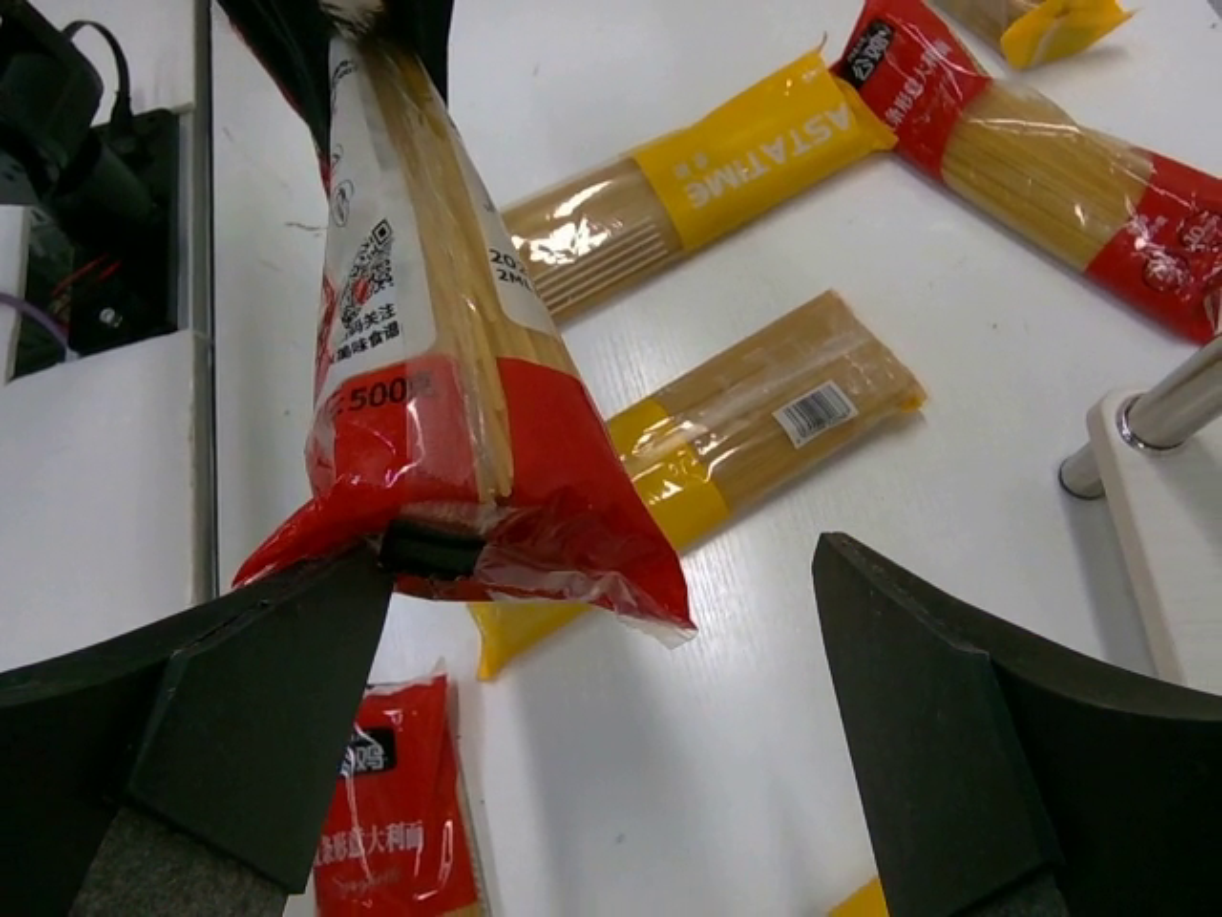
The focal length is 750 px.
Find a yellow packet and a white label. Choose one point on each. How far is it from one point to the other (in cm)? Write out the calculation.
Yellow packet: pixel (621, 220), depth ~ 45.1 cm
White label: pixel (821, 409), depth ~ 39.2 cm
Difference in the image plane ~ 15.8 cm
Depth difference = 45.1 - 39.2 = 5.9 cm
Distance = sqrt(difference in the image plane**2 + depth difference**2) = sqrt(15.8**2 + 5.9**2) = 16.9 cm
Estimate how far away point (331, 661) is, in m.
0.121
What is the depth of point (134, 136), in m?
0.551
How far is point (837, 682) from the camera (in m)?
0.134
